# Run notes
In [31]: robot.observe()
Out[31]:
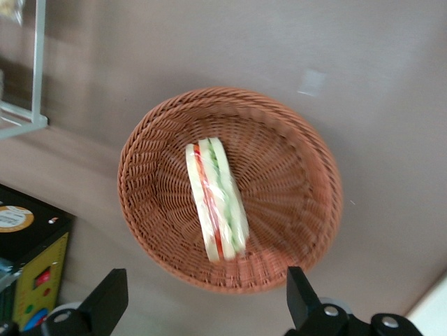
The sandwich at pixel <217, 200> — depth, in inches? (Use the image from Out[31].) 12.5 in.
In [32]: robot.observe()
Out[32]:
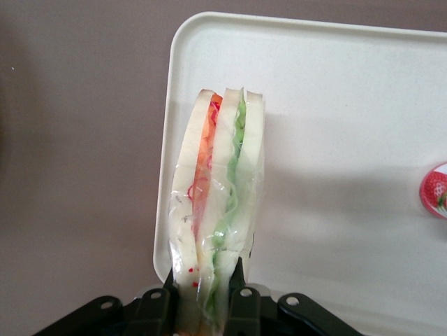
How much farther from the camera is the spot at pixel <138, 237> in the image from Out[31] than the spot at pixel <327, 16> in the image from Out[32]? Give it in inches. 6.9 in.
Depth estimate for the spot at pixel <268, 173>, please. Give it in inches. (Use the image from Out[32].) 9.7 in.
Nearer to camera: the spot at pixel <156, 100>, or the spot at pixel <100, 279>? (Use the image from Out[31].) The spot at pixel <156, 100>.
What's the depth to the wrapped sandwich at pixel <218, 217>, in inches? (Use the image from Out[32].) 5.4 in.
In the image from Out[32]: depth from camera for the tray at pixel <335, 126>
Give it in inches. 9.2 in.
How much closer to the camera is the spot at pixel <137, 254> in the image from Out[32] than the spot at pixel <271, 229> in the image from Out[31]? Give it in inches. 4.5 in.
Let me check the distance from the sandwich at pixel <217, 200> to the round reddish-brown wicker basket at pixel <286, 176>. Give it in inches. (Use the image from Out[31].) 4.5 in.
